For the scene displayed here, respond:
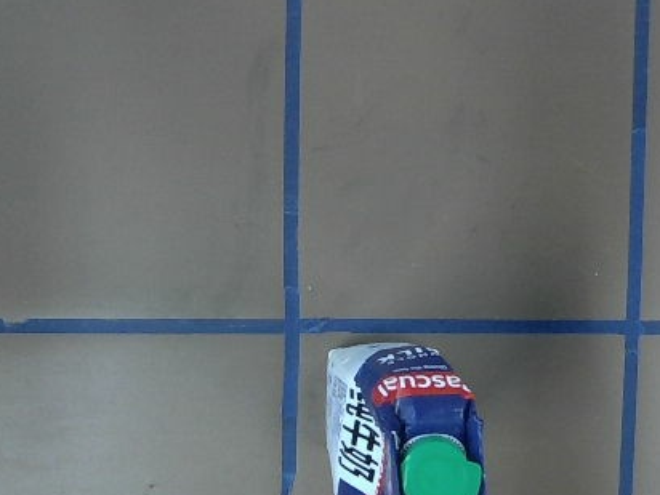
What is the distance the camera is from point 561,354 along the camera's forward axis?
510 mm

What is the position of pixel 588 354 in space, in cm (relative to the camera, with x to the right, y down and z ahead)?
(18.0, 7.5, 51.0)

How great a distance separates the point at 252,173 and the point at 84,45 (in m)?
0.14

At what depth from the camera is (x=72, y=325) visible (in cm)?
49.7

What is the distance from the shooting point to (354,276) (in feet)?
1.65

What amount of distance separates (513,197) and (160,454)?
295 mm

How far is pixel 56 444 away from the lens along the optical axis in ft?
1.64

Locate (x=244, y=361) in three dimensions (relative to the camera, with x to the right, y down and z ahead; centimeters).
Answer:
(-5.8, 7.7, 50.2)

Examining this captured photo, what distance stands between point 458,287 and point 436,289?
0.01m

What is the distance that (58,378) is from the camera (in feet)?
1.63

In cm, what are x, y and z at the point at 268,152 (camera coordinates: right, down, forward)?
(-4.1, -6.3, 49.9)

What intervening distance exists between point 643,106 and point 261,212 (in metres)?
0.27

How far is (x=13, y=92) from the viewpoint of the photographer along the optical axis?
1.613 feet

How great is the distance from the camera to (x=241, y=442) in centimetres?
50.3

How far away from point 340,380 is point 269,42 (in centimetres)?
22.7

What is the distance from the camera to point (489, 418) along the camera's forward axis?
20.04 inches

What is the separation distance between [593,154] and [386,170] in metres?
0.14

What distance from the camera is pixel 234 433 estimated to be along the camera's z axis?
50.3 cm
